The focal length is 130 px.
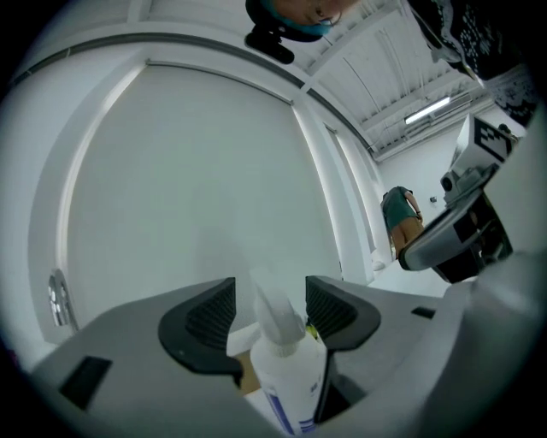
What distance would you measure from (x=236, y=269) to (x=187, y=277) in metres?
0.198

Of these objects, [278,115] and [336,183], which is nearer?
[336,183]

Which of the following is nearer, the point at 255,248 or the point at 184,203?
the point at 184,203

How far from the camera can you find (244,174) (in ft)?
2.307

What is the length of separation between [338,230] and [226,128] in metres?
1.148

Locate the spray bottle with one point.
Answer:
(286, 364)

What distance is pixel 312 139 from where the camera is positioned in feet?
3.744

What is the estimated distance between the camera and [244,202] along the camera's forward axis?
648 millimetres

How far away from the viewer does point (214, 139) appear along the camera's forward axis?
2.154 ft

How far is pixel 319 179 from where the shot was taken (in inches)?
45.56

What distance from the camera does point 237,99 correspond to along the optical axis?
0.907 meters

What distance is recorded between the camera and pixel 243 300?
48.8cm

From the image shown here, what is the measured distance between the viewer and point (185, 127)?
56.0 cm

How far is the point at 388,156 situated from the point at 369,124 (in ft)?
4.007

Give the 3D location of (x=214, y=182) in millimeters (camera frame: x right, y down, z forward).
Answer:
(-284, -173, 584)

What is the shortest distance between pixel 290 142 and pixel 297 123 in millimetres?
441

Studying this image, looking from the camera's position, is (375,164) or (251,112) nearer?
(251,112)

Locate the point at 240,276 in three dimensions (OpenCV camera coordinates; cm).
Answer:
(-14.1, 25.3, 51.8)
